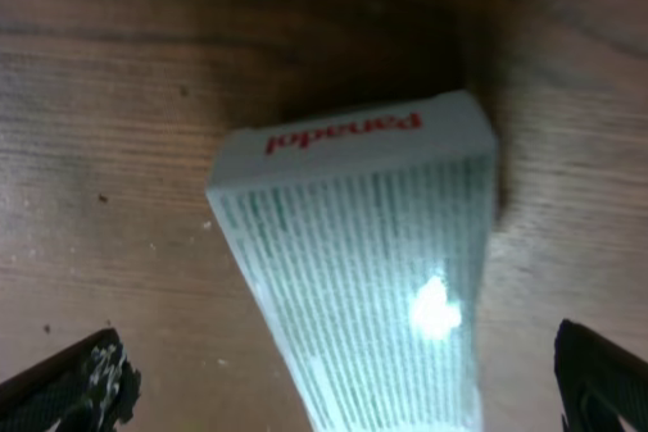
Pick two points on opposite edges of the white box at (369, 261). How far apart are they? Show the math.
Real size ≈ 4.7 cm
Edge pixels: (237, 263), (482, 260)
Size in the image = √((482 − 237)² + (263 − 260)²) = 245 px
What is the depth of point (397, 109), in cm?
8.3
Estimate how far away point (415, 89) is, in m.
0.091
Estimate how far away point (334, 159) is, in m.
0.071
